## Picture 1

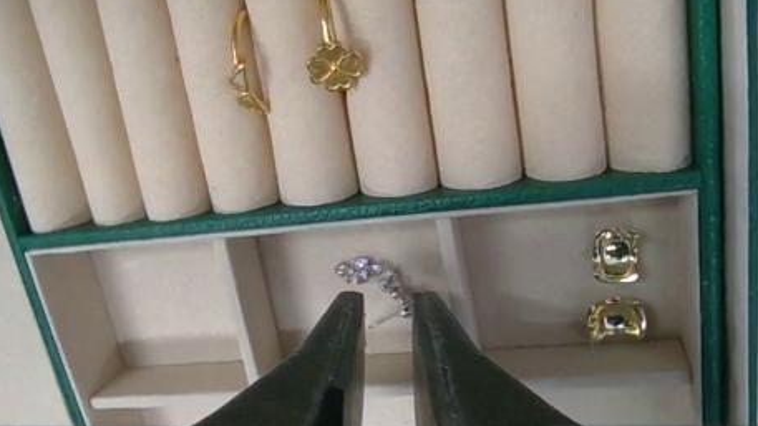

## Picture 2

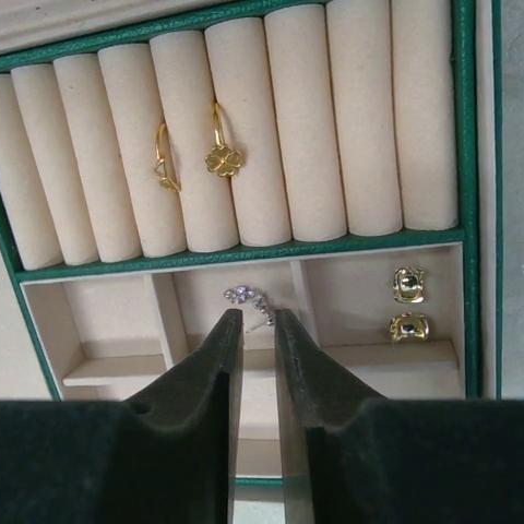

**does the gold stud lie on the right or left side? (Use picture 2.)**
right

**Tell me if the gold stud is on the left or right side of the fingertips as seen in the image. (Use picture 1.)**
right

